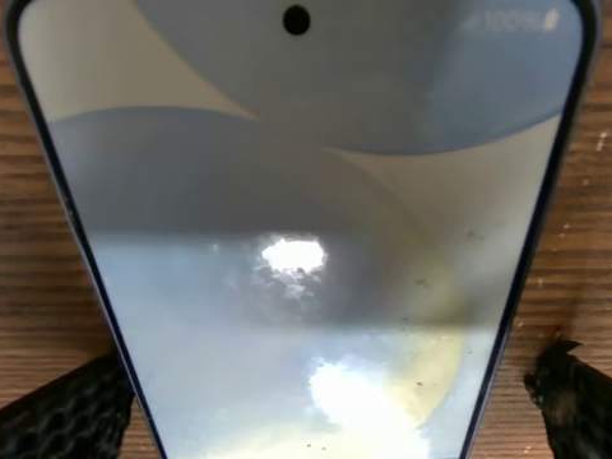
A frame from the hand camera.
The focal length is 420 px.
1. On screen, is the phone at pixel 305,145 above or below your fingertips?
Above.
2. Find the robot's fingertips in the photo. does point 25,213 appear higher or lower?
Higher.
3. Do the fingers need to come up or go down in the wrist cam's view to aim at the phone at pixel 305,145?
Up.
